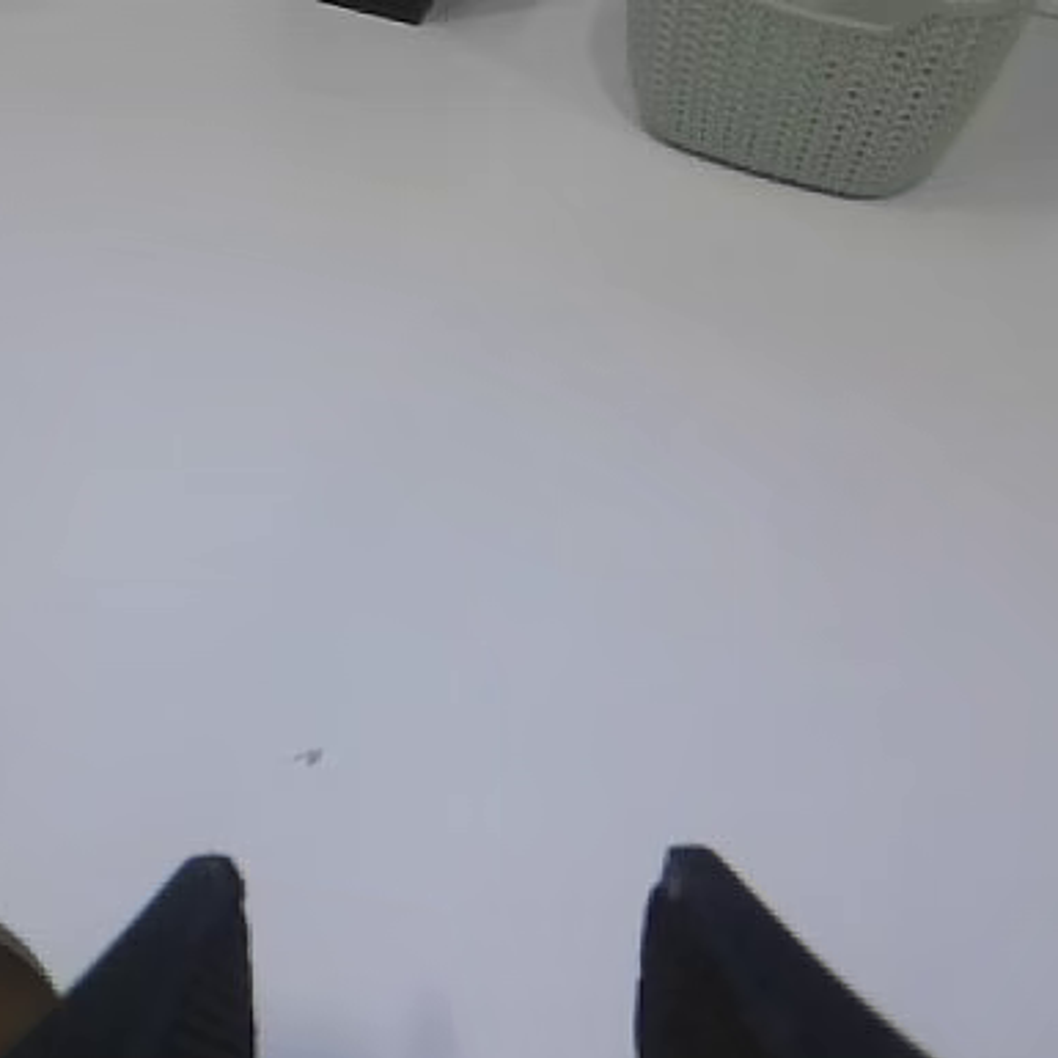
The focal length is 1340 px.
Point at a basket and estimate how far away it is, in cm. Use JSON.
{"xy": [842, 97], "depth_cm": 49.8}
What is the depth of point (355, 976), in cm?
33.6
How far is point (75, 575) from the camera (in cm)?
40.5
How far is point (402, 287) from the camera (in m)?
0.49
